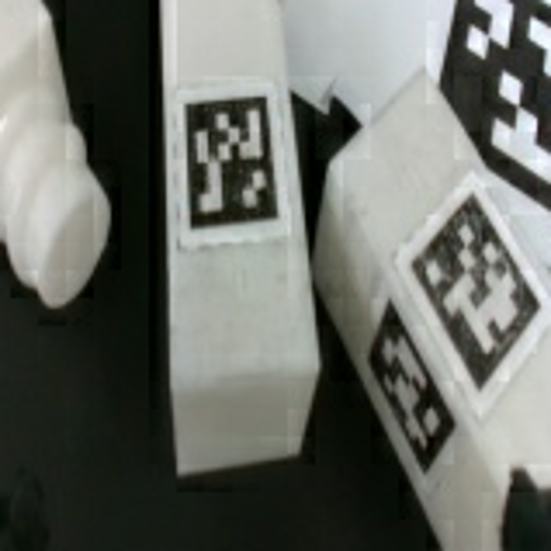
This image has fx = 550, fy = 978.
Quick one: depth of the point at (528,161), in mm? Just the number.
170
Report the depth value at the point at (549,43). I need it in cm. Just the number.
18.5
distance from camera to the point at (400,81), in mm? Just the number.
174
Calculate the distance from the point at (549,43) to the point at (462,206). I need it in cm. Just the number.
8.3
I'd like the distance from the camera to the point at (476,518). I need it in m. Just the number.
0.119
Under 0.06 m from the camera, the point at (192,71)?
No.
